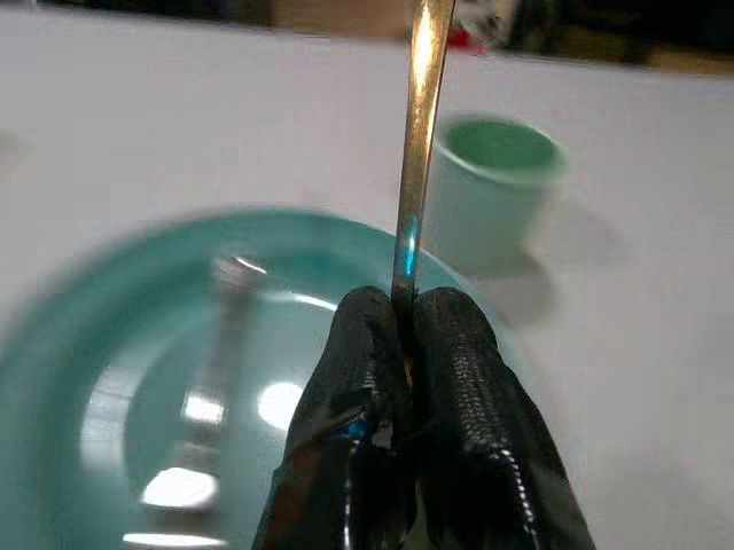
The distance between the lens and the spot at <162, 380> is 0.21 metres.
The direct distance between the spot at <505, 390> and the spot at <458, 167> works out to 0.20 metres.
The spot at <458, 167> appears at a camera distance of 0.25 metres.
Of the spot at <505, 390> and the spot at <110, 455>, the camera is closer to the spot at <505, 390>.
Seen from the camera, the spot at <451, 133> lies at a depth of 0.27 metres.
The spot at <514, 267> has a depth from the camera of 0.30 metres.
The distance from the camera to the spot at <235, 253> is 0.24 metres.
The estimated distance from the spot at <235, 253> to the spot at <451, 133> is 0.14 metres.
